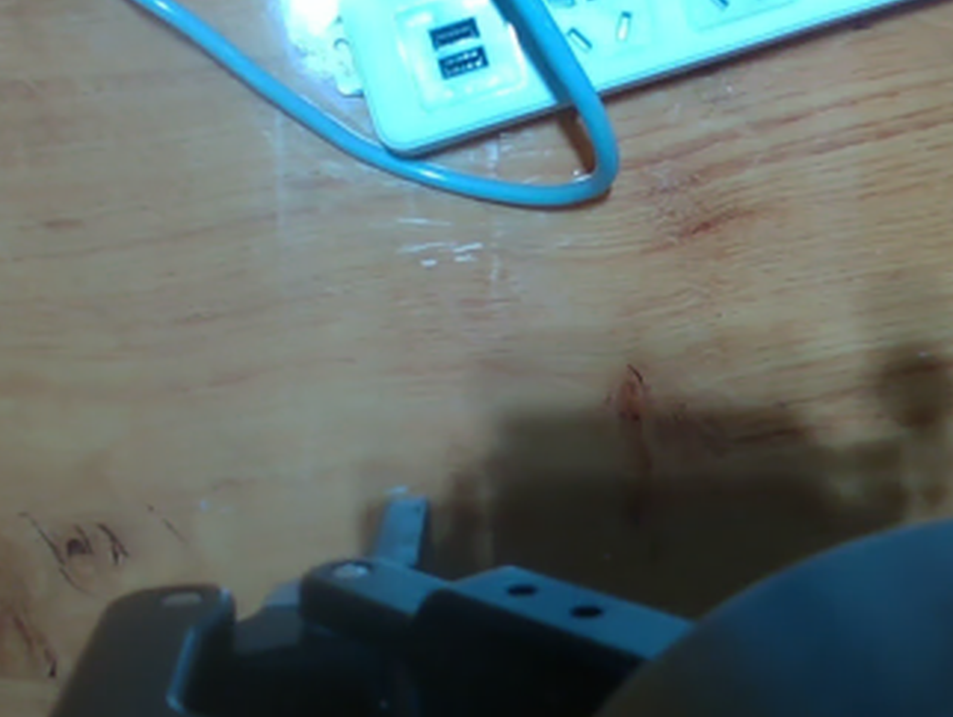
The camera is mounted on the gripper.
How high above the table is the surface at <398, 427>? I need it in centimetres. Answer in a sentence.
Its height is 0.0 centimetres.
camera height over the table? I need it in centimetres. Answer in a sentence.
The camera is at 42.5 centimetres.
